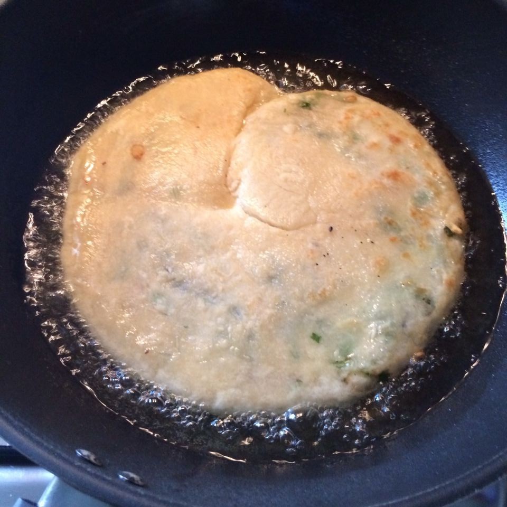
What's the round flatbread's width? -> ~0.20 m
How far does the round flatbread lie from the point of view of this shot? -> ~0.38 m
